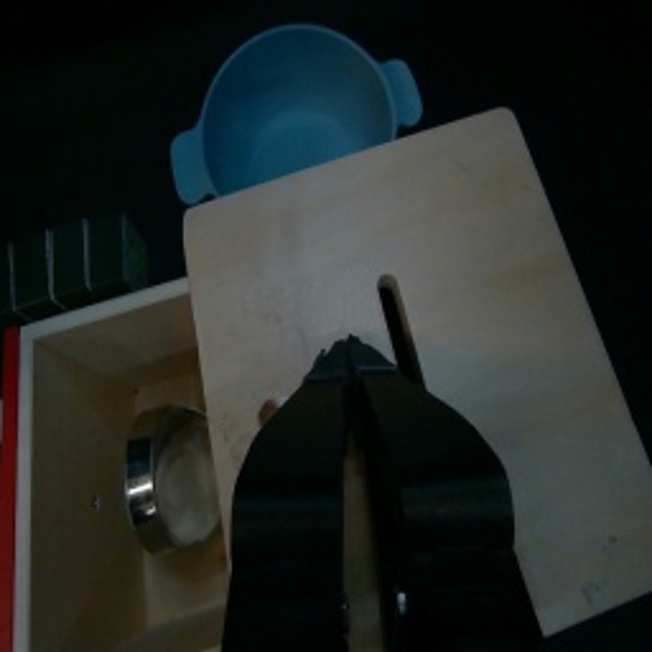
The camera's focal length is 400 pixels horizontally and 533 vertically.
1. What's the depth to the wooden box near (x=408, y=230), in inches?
approximately 6.0 in
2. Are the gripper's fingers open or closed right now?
The gripper looks closed, with its fingertips together.
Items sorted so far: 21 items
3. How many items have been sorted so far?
So far, 21 items have been sorted.
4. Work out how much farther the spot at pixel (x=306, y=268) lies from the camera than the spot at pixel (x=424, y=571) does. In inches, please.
approximately 3.1 in
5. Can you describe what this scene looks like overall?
A light wooden board with a slot in it lies partly over an open wooden box that has a shiny round metal item inside. A blue bowl with two side handles sits beyond the board, and a dark green object is off to the left. The black gripper reaches in over the board, and the background is very dark.
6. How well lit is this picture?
Dim, with a very dark background.
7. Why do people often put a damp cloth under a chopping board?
It keeps the board from sliding around while they cut.
